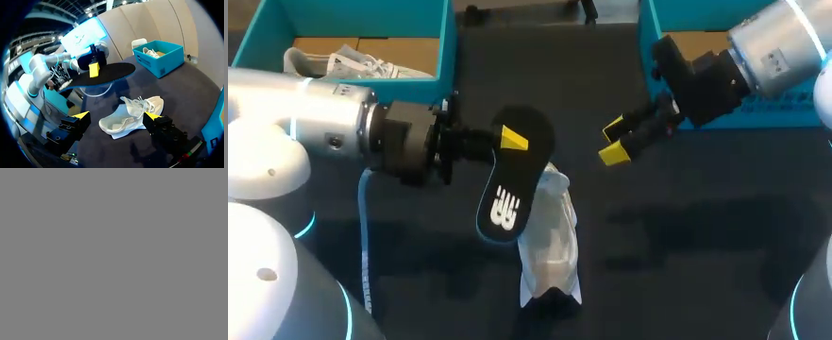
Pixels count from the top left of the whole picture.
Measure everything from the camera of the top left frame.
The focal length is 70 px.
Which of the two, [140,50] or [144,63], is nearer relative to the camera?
[144,63]

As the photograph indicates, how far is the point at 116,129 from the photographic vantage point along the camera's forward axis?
0.233 m

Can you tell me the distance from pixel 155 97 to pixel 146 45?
0.589 metres

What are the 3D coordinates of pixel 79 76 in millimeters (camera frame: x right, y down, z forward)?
(-112, -30, 198)

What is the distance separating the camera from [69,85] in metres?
0.179

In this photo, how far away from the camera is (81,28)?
1.176 m

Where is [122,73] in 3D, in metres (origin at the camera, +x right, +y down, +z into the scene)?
(0.012, -0.028, 0.162)

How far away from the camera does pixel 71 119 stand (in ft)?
0.214

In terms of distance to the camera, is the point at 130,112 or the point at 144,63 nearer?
the point at 130,112

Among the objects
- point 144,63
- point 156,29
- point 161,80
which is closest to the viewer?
point 161,80

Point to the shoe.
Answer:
(133,116)

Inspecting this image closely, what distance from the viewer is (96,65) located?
181mm

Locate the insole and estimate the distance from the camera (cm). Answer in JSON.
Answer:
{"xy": [101, 75], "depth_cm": 17.3}

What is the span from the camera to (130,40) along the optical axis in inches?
67.35

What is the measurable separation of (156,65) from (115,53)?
5.717 ft

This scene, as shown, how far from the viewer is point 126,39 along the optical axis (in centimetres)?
168.5

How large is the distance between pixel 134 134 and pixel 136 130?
2.1 centimetres

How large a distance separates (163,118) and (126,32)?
209.5 cm

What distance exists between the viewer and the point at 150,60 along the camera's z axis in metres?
0.403
